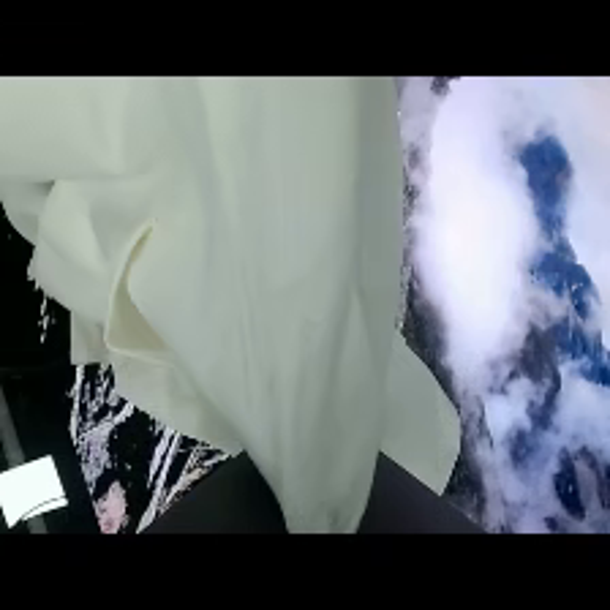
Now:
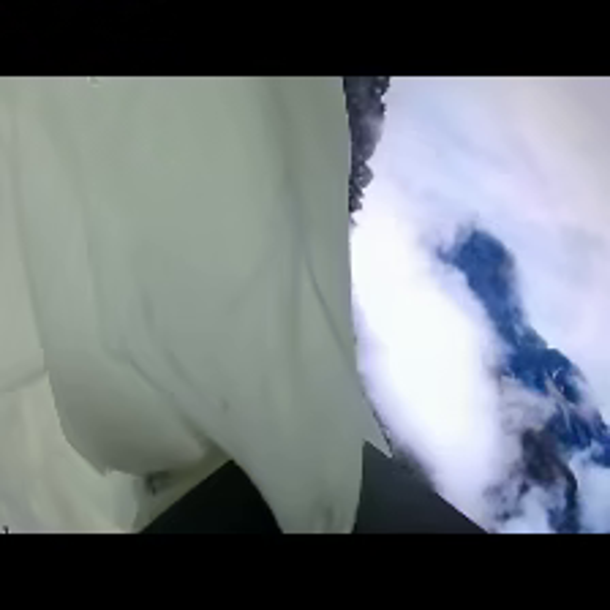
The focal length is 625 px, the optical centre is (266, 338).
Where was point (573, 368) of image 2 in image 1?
[592, 288]
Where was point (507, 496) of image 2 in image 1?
[498, 375]
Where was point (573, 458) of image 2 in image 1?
[564, 364]
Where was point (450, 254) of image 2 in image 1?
[519, 150]
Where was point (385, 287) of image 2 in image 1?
[449, 162]
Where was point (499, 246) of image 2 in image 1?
[564, 154]
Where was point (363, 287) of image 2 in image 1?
[429, 155]
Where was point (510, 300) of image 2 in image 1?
[556, 209]
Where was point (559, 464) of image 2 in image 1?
[551, 364]
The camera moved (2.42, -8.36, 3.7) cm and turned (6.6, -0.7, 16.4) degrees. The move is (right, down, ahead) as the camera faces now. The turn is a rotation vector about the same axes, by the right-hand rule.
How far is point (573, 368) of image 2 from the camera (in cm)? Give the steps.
Same point in image 1: (592, 288)
Lens distortion: small
With the camera's turn undone = (592, 288) rotated by (-6.6, 0.7, -16.4) degrees = (581, 268)
Parallax in y = 268 − 368 = -100 px
Pixels from centre = 268 − 338 = -70 px
Depth = (focal length × move down − pixels from centre × move ahead) ÷ parallax = (625 × (-8.36) − (-70) × 3.7) ÷ (-100) = (-5225 − (-259)) ÷ (-100) = -4966 ÷ (-100) = 49.7 cm
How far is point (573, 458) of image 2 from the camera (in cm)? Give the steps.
Same point in image 1: (564, 364)
Lens distortion: small
With the camera's turn undone = (564, 364) rotated by (-6.6, 0.7, -16.4) degrees = (580, 348)
Parallax in y = 348 − 458 = -110 px
Pixels from centre = 348 − 338 = 10 px
Depth = (focal length × move down − pixels from centre × move ahead) ÷ parallax = (625 × (-8.36) − 10 × 3.7) ÷ (-110) = (-5225 − 37) ÷ (-110) = -5262 ÷ (-110) = 47.8 cm
